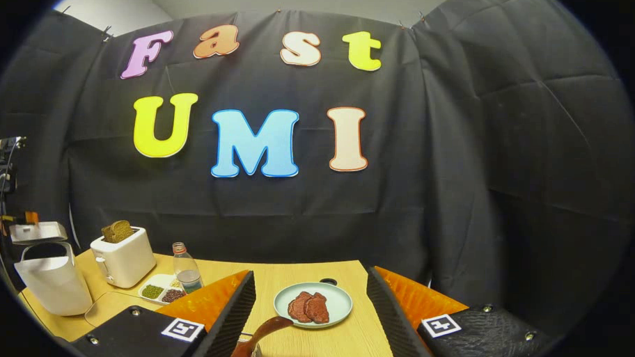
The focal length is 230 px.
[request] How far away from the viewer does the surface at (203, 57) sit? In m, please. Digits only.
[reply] 0.82
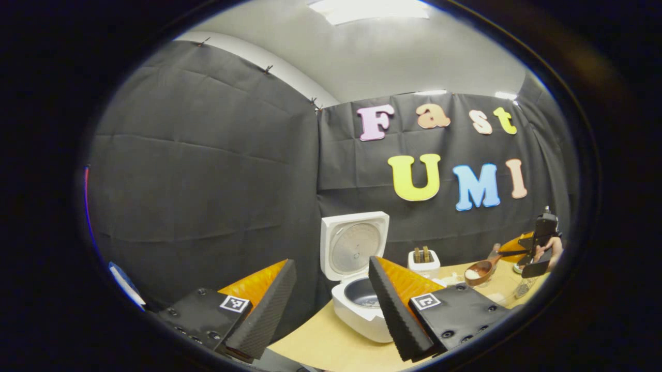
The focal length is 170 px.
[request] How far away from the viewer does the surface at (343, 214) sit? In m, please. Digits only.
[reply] 1.12
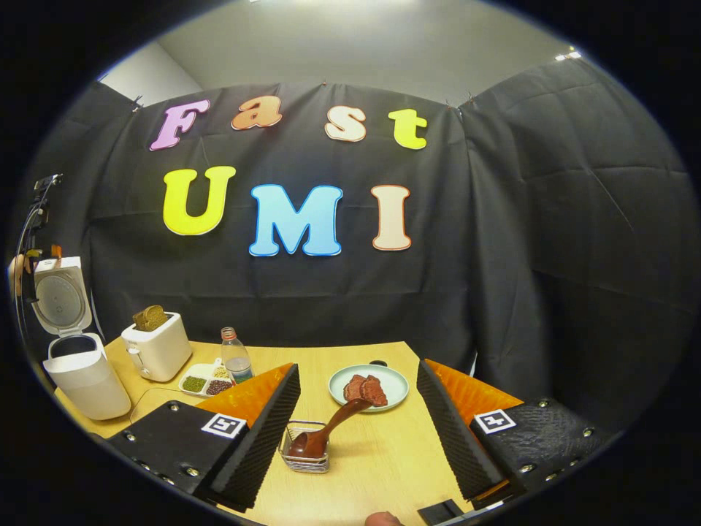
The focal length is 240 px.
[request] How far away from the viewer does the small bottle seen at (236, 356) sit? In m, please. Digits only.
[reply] 0.42
